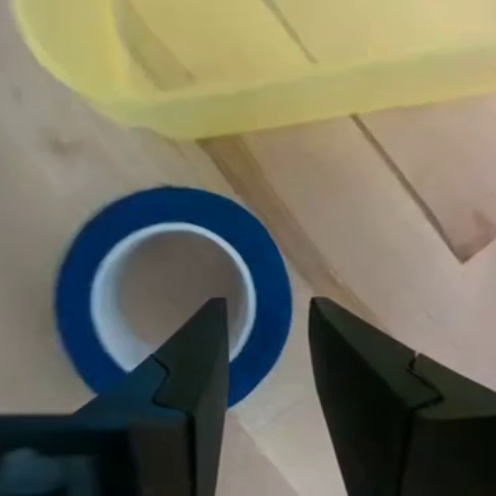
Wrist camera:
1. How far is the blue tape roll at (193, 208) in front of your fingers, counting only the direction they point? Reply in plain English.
The forward distance from the fingertips along the tool axis to the blue tape roll at (193, 208) is 2.0 cm.
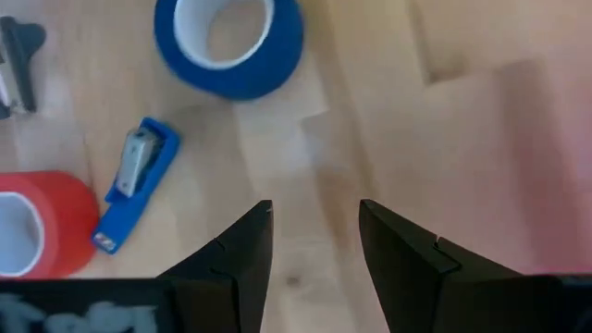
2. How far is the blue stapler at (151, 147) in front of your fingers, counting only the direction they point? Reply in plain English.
The forward distance from the fingertips along the tool axis to the blue stapler at (151, 147) is 4.5 cm.
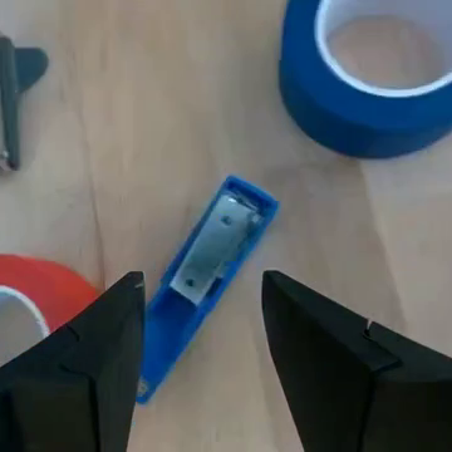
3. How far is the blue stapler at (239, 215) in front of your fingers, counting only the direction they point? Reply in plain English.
The forward distance from the fingertips along the tool axis to the blue stapler at (239, 215) is 2.3 cm.
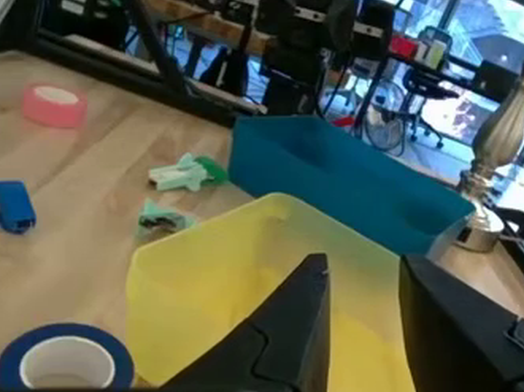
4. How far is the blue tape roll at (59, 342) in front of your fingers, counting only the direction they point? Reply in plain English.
The forward distance from the fingertips along the tool axis to the blue tape roll at (59, 342) is 12.4 cm.
